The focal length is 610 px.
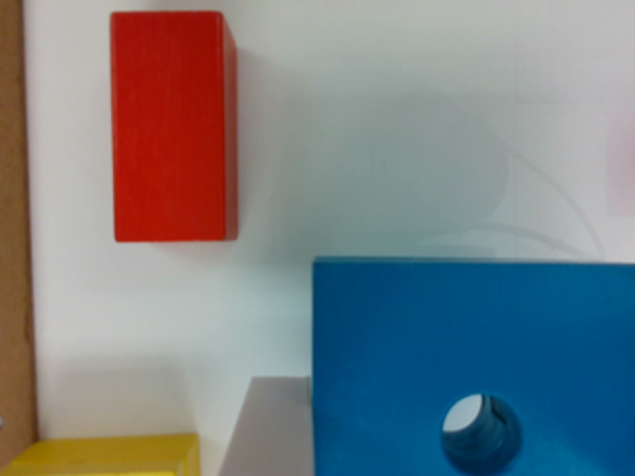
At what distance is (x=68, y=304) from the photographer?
184mm

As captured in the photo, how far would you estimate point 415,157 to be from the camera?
0.18 m

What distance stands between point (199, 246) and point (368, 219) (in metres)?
0.05

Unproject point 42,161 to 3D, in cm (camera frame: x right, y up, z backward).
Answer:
(-8.2, 2.2, -18.3)

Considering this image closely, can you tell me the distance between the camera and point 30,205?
0.600 ft

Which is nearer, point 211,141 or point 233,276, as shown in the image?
point 211,141

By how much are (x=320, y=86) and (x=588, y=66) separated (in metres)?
0.08

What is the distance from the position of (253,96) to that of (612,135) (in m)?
0.11

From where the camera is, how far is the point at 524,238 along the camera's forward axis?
0.18 meters

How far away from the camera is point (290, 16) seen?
18.3 centimetres

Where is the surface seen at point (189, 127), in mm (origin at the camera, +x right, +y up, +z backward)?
(-33, 28, -155)

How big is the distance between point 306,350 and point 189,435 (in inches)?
1.70

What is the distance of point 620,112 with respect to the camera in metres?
0.18

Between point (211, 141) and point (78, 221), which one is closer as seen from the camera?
point (211, 141)

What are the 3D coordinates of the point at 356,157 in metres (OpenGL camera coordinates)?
(0.011, 0.024, -0.184)

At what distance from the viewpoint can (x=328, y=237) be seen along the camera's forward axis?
18.4 centimetres

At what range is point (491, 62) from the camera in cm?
18.4

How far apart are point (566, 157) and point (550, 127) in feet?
0.03

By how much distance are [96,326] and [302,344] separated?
6.2 centimetres

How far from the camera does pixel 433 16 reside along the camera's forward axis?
183 millimetres
